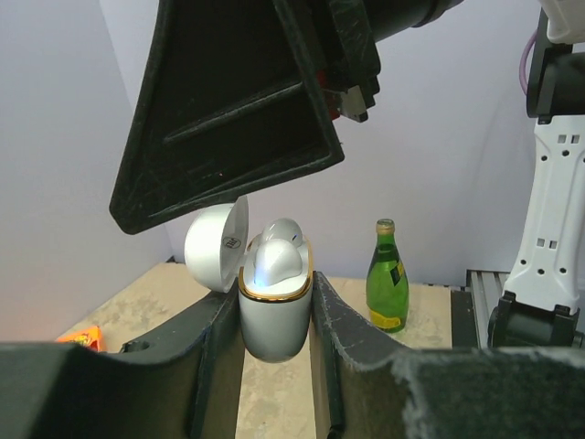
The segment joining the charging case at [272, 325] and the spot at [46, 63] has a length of 30.6 inches.
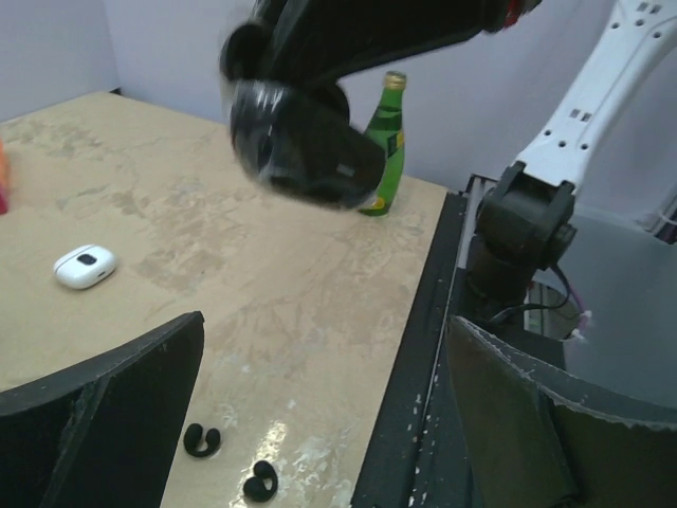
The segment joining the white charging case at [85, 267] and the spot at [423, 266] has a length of 14.7 inches.
